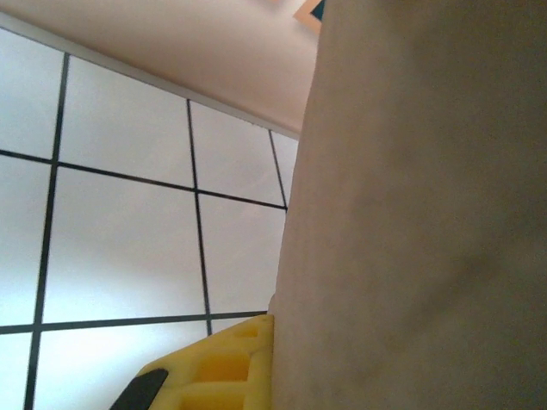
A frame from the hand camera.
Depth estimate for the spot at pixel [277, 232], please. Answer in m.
0.318 m

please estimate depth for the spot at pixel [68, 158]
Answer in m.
0.221 m

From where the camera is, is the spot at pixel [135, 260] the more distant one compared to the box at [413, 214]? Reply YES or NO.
YES

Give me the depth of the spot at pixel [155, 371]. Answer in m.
0.063 m

